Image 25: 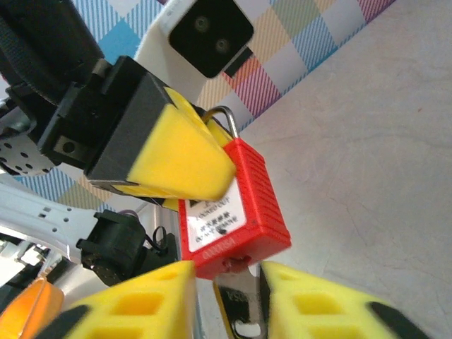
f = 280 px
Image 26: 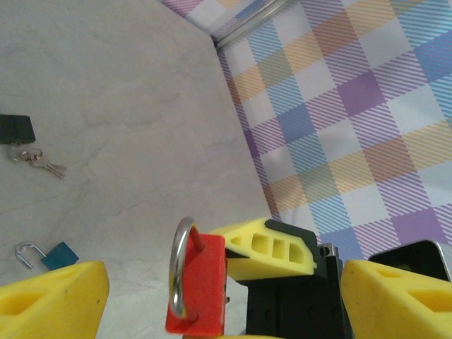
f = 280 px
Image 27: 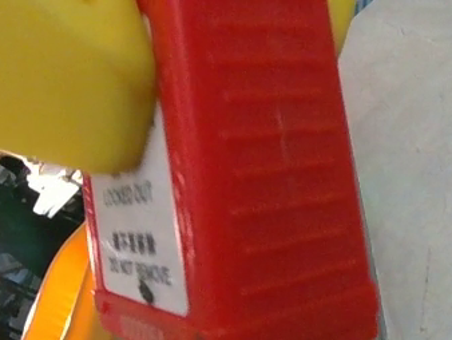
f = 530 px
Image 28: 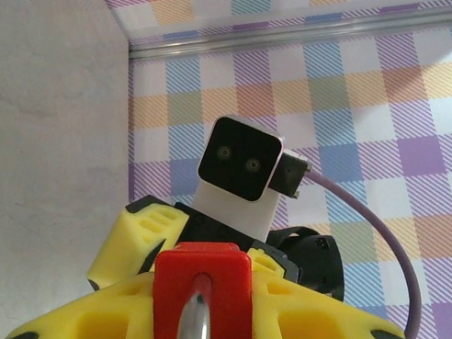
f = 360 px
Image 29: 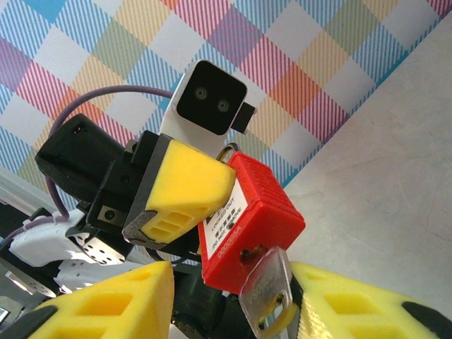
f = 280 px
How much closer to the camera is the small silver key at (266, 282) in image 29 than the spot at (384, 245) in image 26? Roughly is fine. 579mm
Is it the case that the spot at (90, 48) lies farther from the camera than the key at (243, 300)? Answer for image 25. yes
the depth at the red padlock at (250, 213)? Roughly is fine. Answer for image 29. 90mm
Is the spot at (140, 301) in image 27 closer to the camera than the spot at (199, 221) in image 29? yes
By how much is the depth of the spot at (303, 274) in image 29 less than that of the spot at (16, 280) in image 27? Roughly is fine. 3127mm
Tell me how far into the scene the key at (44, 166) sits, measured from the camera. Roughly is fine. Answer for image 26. 296mm
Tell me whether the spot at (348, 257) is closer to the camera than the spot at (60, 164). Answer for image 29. no
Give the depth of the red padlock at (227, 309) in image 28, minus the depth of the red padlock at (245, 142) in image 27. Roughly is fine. 28mm
